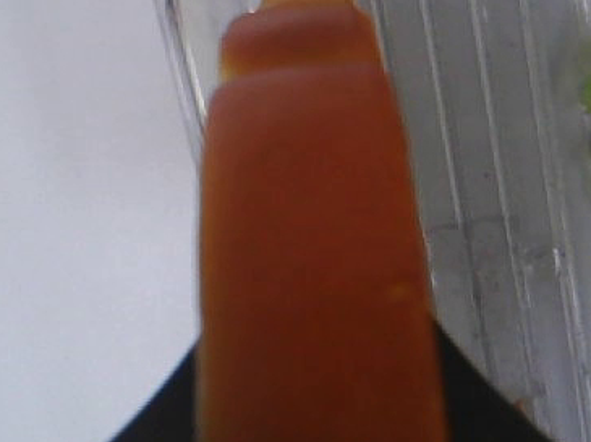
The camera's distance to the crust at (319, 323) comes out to 6.3 centimeters.
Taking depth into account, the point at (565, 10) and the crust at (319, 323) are 14.1 centimeters apart.
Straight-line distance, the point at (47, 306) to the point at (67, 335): 0.9 centimeters.
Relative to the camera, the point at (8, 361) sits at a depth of 21.3 centimeters.
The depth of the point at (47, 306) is 20.7 centimeters.
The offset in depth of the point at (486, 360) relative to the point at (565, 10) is 2.8 centimeters.
